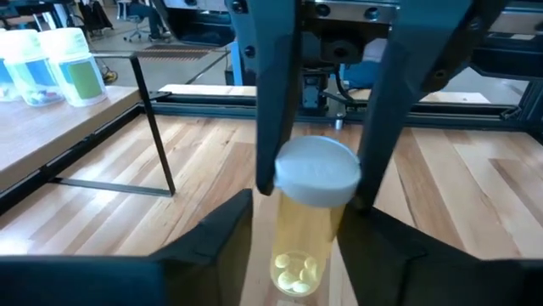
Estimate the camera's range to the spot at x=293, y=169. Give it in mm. 87 mm
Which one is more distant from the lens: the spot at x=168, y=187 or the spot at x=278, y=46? the spot at x=168, y=187
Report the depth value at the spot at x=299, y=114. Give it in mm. 516 mm
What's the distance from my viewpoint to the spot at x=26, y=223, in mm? 335 mm
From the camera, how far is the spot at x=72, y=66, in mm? 232 mm
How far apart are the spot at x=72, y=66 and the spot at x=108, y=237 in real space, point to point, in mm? 188 mm
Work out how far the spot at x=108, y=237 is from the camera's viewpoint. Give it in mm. 311 mm
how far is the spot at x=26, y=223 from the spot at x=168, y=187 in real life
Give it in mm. 169 mm
